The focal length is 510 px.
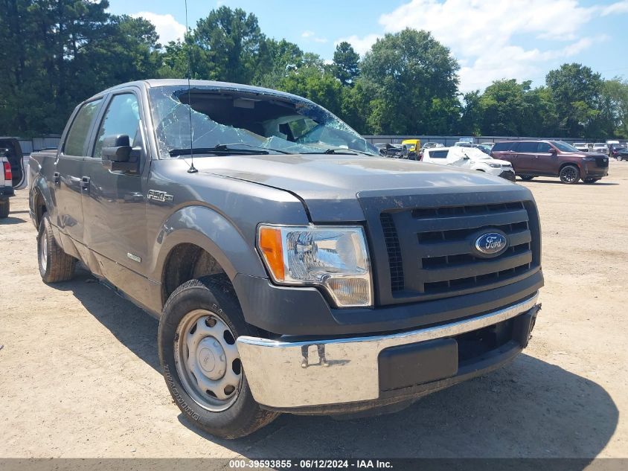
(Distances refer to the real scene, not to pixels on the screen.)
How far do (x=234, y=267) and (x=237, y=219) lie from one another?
219 millimetres

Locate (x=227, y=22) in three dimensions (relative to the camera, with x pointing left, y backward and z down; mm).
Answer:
(11283, -66445, -27698)

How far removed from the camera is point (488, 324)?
245cm

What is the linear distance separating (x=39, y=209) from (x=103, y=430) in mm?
3685

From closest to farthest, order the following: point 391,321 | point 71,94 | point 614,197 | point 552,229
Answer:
point 391,321 < point 552,229 < point 614,197 < point 71,94

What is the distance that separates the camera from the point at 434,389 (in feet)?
7.41

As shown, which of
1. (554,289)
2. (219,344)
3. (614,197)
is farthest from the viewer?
(614,197)

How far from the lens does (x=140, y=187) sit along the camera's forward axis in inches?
122

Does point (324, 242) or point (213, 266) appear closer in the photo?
point (324, 242)

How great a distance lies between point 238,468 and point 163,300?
3.50 ft

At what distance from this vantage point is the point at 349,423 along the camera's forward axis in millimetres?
2842

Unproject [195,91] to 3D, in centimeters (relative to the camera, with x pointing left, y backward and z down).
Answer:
(83, -356, -100)

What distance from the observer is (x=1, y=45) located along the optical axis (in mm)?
42175

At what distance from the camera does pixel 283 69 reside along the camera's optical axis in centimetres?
7757

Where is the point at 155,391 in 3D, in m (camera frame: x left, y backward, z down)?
(0.98, -3.16, 0.97)

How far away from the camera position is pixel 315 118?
407 centimetres

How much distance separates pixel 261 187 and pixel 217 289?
53 centimetres

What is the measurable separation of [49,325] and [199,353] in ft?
7.54

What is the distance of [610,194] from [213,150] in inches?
676

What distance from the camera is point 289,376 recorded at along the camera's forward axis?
2.09m

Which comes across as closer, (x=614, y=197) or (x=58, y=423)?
(x=58, y=423)

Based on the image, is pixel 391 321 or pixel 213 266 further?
pixel 213 266

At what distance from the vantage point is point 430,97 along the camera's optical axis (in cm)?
6955
